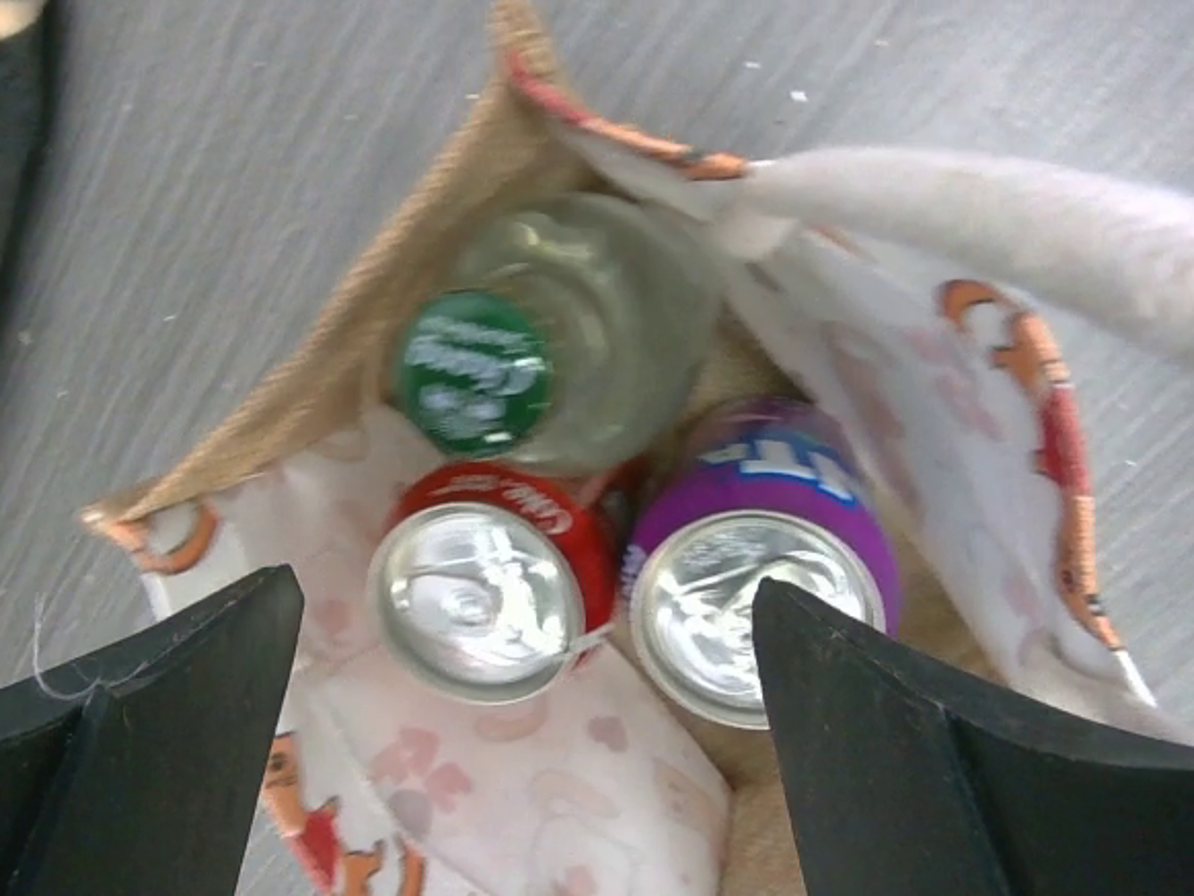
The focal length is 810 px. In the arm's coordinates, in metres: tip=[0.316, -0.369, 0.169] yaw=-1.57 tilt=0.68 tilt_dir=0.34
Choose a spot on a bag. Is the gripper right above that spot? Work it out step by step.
Bag: at (580, 827)
Spot straight below the gripper: (581, 517)
Offset right in the picture: about -0.002 m
Offset up in the picture: about -0.102 m
Picture right, in the arm's axes = (cos(yaw), sin(yaw)) = (cos(-1.57), sin(-1.57)) = (0.001, -1.000)
Picture up, in the arm's axes = (-sin(yaw), cos(yaw)) = (1.000, 0.001)
Move = offset right * picture right + offset up * picture up = -0.002 * (0.001, -1.000) + (-0.102) * (1.000, 0.001) = (-0.102, 0.002) m
Goal = tip + move = (0.316, -0.369) + (-0.102, 0.002) = (0.214, -0.367) m
Length of the move = sqrt((-0.102)^2 + 0.002^2) = 0.102 m
Lined up (within 0.02 m)? 0.102 >= 0.02, so no
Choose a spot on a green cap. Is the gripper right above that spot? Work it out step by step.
Green cap: at (475, 360)
Spot straight below the gripper: (581, 517)
Offset right in the picture: about -0.004 m
Offset up in the picture: about 0.042 m
Picture right, in the arm's axes = (cos(yaw), sin(yaw)) = (cos(-1.57), sin(-1.57)) = (0.001, -1.000)
Picture up, in the arm's axes = (-sin(yaw), cos(yaw)) = (1.000, 0.001)
Move = offset right * picture right + offset up * picture up = -0.004 * (0.001, -1.000) + 0.042 * (1.000, 0.001) = (0.042, 0.004) m
Goal = tip + move = (0.316, -0.369) + (0.042, 0.004) = (0.358, -0.365) m
Length of the move = sqrt(0.042^2 + 0.004^2) = 0.042 m
Lined up (within 0.02 m)? 0.042 >= 0.02, so no
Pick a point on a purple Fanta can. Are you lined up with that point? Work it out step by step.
Purple Fanta can: at (763, 502)
Spot straight below the gripper: (581, 517)
Offset right in the picture: about 0.042 m
Offset up in the picture: about 0.008 m
Picture right, in the arm's axes = (cos(yaw), sin(yaw)) = (cos(-1.57), sin(-1.57)) = (0.001, -1.000)
Picture up, in the arm's axes = (-sin(yaw), cos(yaw)) = (1.000, 0.001)
Move = offset right * picture right + offset up * picture up = 0.042 * (0.001, -1.000) + 0.008 * (1.000, 0.001) = (0.008, -0.042) m
Goal = tip + move = (0.316, -0.369) + (0.008, -0.042) = (0.324, -0.411) m
Length of the move = sqrt(0.008^2 + (-0.042)^2) = 0.043 m
Lined up (within 0.02 m)? 0.043 >= 0.02, so no
